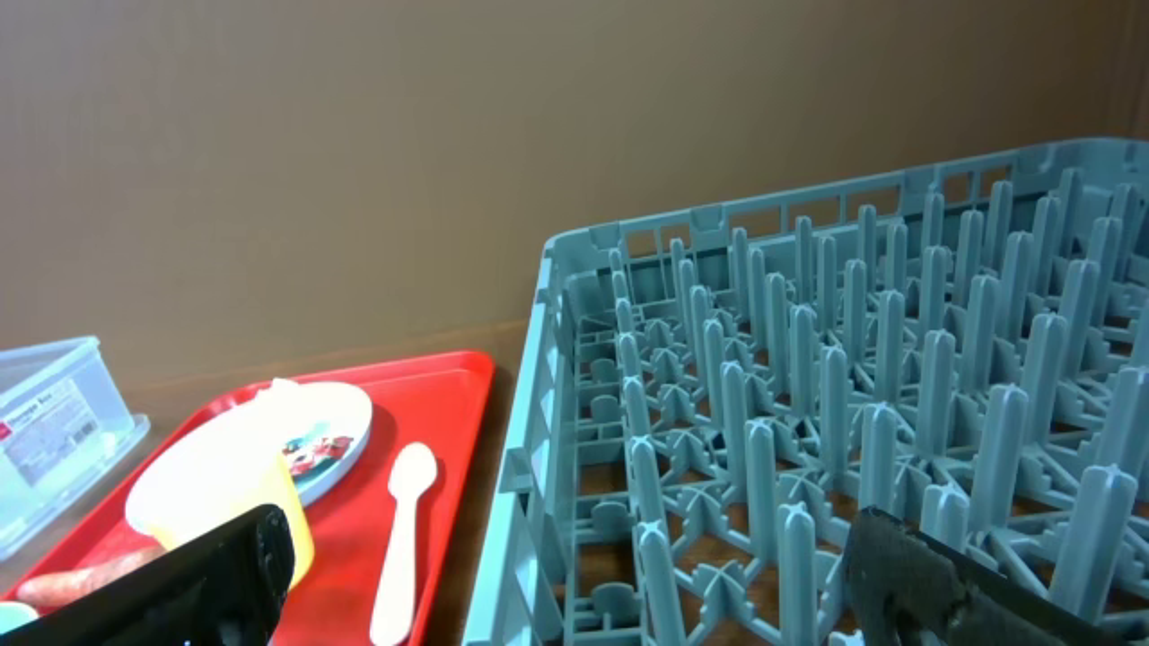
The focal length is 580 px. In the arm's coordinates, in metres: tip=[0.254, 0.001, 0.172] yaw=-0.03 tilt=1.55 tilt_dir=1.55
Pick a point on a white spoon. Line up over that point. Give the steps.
White spoon: at (413, 472)
Where the gripper would land: below the image
Offset right in the image ≈ -0.149 m
Offset up in the image ≈ 0.255 m
Image right, in the arm's axes = (cos(yaw), sin(yaw)) = (cos(-0.03), sin(-0.03)) = (1.000, -0.030)
Image up, in the arm's axes = (-sin(yaw), cos(yaw)) = (0.030, 1.000)
Move = offset right × image right + offset up × image up = -0.149 × (1.000, -0.030) + 0.255 × (0.030, 1.000) = (-0.141, 0.259) m
Target = tip + move = (0.254, 0.001) + (-0.141, 0.259) = (0.113, 0.260) m
Distance to move = √((-0.141)² + 0.259²) = 0.295 m
Lined up before moving (within 0.02 m)? 0.295 ≥ 0.02, so no
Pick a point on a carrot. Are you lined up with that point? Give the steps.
Carrot: at (49, 591)
Where the gripper would land: below the image
Offset right in the image ≈ -0.366 m
Offset up in the image ≈ 0.180 m
Image right, in the arm's axes = (cos(yaw), sin(yaw)) = (cos(-0.03), sin(-0.03)) = (1.000, -0.030)
Image up, in the arm's axes = (-sin(yaw), cos(yaw)) = (0.030, 1.000)
Move = offset right × image right + offset up × image up = -0.366 × (1.000, -0.030) + 0.180 × (0.030, 1.000) = (-0.361, 0.191) m
Target = tip + move = (0.254, 0.001) + (-0.361, 0.191) = (-0.107, 0.192) m
Distance to move = √((-0.361)² + 0.191²) = 0.408 m
Lined up (within 0.02 m)? 0.408 ≥ 0.02, so no
